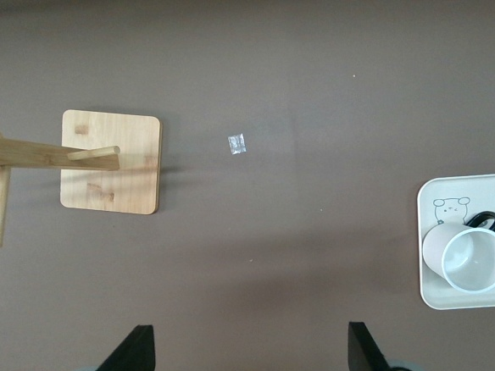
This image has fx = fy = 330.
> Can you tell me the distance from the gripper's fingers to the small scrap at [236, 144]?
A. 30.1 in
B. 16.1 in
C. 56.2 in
B
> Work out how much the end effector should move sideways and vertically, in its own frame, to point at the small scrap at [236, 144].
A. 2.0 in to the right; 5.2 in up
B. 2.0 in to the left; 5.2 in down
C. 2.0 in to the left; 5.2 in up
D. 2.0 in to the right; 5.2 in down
C
